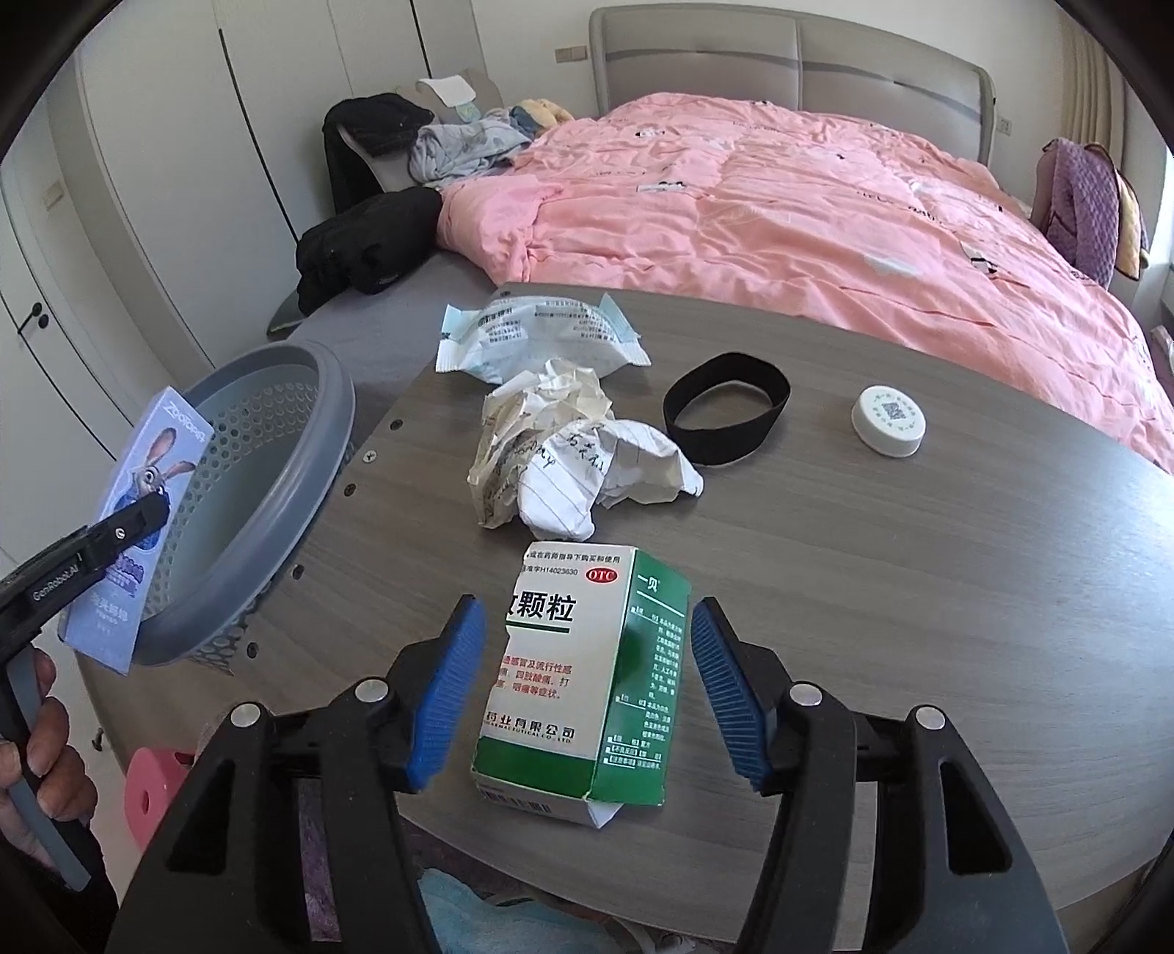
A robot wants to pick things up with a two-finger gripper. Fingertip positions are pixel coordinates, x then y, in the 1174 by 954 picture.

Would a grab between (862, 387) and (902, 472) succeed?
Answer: Yes

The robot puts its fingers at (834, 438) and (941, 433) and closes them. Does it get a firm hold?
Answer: Yes

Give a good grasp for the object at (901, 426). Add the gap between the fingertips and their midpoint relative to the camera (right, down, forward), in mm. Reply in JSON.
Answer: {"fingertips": [[836, 396], [936, 457]], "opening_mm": 62, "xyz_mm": [148, -33, 187]}

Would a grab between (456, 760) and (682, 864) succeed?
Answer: No

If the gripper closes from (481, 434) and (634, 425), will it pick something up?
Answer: No

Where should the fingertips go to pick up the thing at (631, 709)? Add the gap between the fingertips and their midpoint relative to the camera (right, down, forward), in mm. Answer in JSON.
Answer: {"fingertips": [[503, 567], [721, 593]], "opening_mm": 79, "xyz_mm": [7, 32, 156]}

